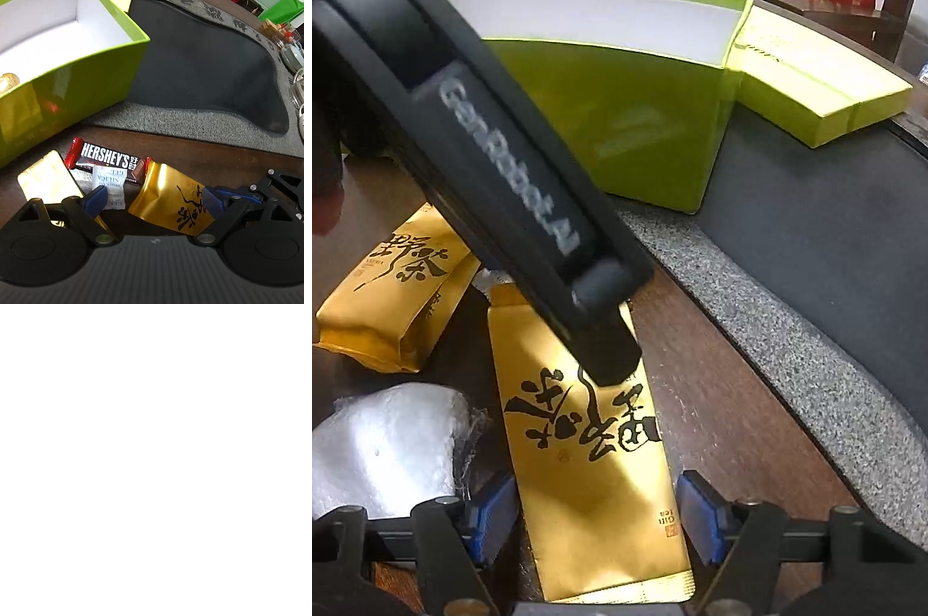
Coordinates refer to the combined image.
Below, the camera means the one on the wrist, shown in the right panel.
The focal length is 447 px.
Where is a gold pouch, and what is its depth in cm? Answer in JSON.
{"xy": [597, 472], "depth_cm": 13.7}
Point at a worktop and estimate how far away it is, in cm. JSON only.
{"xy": [728, 412], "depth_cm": 18.5}
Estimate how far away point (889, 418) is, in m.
0.180
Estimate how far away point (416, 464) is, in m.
0.147
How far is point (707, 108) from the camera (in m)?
0.178
